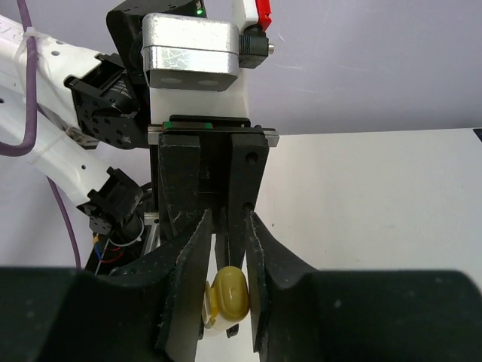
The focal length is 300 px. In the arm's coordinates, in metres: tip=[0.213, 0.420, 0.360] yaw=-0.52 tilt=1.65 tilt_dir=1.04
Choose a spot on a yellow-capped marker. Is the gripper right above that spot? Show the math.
Yellow-capped marker: pixel (227, 299)
Where the gripper would land: (235, 260)
Error right in the picture ~ 0.000 m
Error up in the picture ~ -0.040 m
Picture right, in the arm's axes = (cos(yaw), sin(yaw)) = (cos(-0.52), sin(-0.52)) = (0.868, -0.497)
Picture up, in the arm's axes = (-sin(yaw), cos(yaw)) = (0.497, 0.868)
Move = error right * picture right + error up * picture up = 0.000 * (0.868, -0.497) + (-0.040) * (0.497, 0.868) = (-0.020, -0.035) m
New position = tip + move = (0.213, 0.420) + (-0.020, -0.035) = (0.193, 0.385) m
Length of the move = sqrt((-0.020)**2 + (-0.035)**2) = 0.040 m
Lined up (within 0.02 m)? 0.040 >= 0.02, so no
